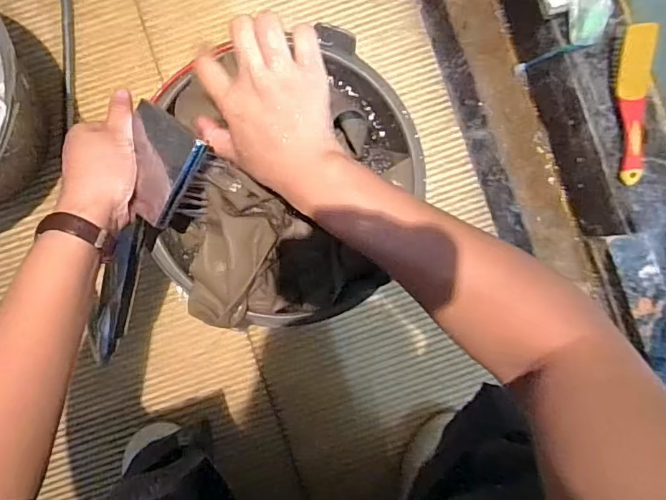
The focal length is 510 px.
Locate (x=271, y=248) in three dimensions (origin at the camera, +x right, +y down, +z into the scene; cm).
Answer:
(-5.5, -0.1, 44.9)

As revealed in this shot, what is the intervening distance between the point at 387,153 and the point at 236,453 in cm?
40.6

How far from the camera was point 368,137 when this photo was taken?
51.9cm

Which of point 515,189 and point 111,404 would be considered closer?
point 111,404

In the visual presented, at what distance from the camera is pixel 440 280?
0.361 m

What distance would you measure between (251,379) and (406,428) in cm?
20.7

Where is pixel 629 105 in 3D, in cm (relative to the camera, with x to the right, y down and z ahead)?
(31.3, -15.4, 57.9)

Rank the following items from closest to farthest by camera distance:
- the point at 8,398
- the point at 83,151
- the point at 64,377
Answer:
the point at 8,398
the point at 64,377
the point at 83,151

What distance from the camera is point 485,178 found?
68.8 cm

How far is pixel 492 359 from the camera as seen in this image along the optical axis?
35.7cm

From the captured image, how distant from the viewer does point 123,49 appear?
0.631 meters

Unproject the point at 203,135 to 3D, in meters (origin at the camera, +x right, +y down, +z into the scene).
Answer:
(-0.109, -0.096, 0.420)

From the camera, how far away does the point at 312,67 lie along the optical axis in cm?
36.4

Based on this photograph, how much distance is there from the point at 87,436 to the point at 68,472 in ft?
0.146

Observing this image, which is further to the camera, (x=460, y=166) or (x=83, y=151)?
(x=460, y=166)

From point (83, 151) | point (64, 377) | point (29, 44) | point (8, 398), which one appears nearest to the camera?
point (8, 398)

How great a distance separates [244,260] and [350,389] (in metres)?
0.302

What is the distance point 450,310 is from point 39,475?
0.962ft

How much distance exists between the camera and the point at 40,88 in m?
0.601

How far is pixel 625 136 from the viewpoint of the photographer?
58.4cm

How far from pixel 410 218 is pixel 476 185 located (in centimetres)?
34.3

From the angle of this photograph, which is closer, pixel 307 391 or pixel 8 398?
pixel 8 398

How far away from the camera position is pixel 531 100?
67.9cm
